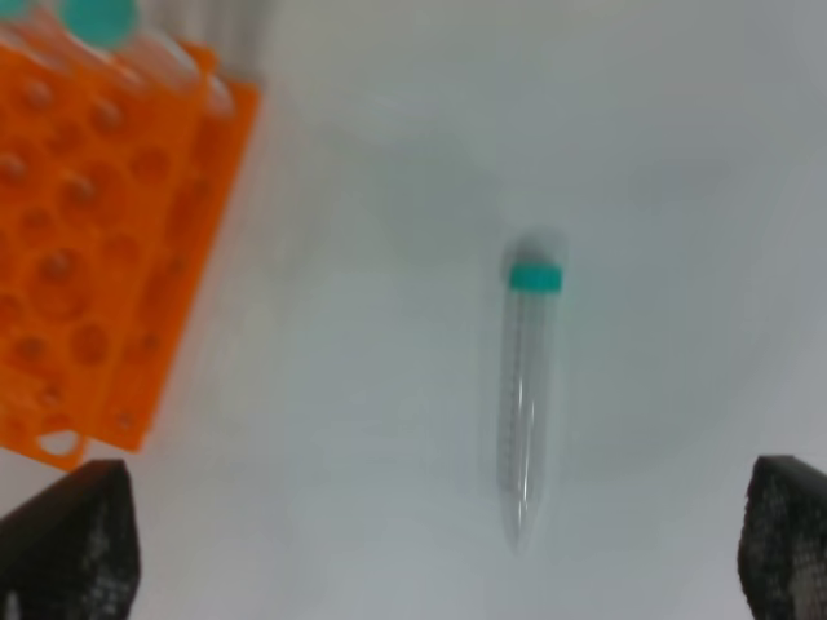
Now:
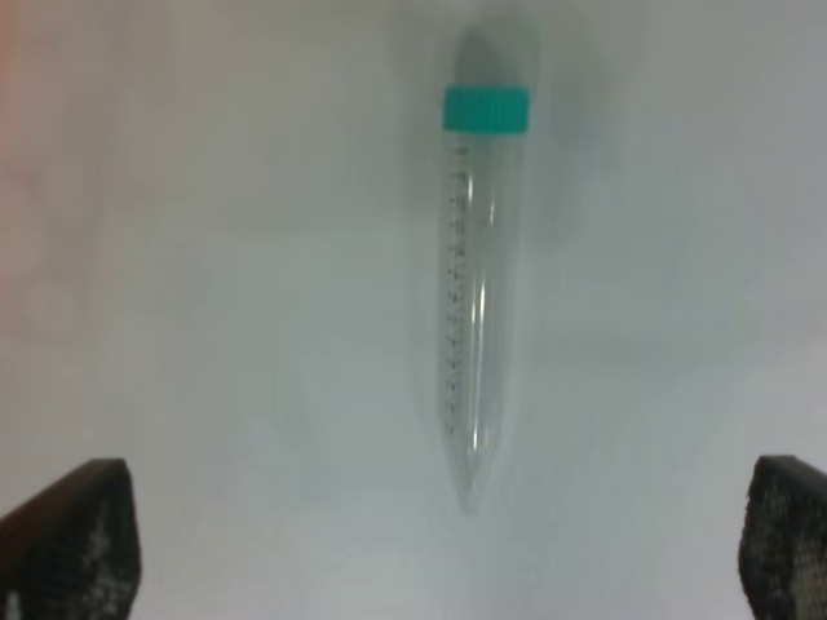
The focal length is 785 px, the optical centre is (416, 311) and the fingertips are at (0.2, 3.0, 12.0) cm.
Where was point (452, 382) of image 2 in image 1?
[509, 454]
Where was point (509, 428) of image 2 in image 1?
[549, 488]
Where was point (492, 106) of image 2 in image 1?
[540, 276]
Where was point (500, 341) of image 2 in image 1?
[543, 425]
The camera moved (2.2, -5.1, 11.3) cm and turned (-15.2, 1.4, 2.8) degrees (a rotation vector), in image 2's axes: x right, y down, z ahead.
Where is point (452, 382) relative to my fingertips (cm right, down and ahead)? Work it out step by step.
In image 1: (509, 454)
Lens distortion: small
Corrected for the turn = (509, 454) rotated by (15.2, -1.4, -2.8) degrees = (490, 240)
Parallax in y = 240 - 382 = -142 px
Pixels from centre = 240 - 311 = -71 px
Depth = (focal length · move down - pixels from centre · move ahead) / parallax = (785 · (-5.1) - (-71) · 11.3) / (-142) = (-4003.5 - (-802.3)) / (-142) = -3201.2 / (-142) = 22.5 cm
Right of the camera = (x - centre x) · depth / focal length = (452 - 416) · 22.5 / 785 = 1.0 cm
Down from the camera = (y - centre y) · depth / focal length = (382 - 311) · 22.5 / 785 = 2.0 cm
From the fingertips = (right, down, depth) - fingertips = (1.0, 2.0, 22.5) - (0.2, 3.0, 12.0) = (0.8, -1.0, 10.5) cm
Between the fingers? no
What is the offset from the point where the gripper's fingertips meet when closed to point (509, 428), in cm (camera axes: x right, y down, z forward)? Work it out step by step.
In image 1: (549, 488)
Lens distortion: small
Corrected for the turn = (549, 488) rotated by (15.2, -1.4, -2.8) degrees = (530, 271)
Parallax in y = 271 - 428 = -157 px
Pixels from centre = 271 - 311 = -40 px
Depth = (focal length · move down - pixels from centre · move ahead) / parallax = (785 · (-5.1) - (-40) · 11.3) / (-157) = (-4003.5 - (-452)) / (-157) = -3551.5 / (-157) = 22.6 cm
Right of the camera = (x - centre x) · depth / focal length = (509 - 416) · 22.6 / 785 = 2.7 cm
Down from the camera = (y - centre y) · depth / focal length = (428 - 311) · 22.6 / 785 = 3.4 cm
From the fingertips = (right, down, depth) - fingertips = (2.7, 3.4, 22.6) - (0.2, 3.0, 12.0) = (2.5, 0.4, 10.6) cm
Between the fingers? no
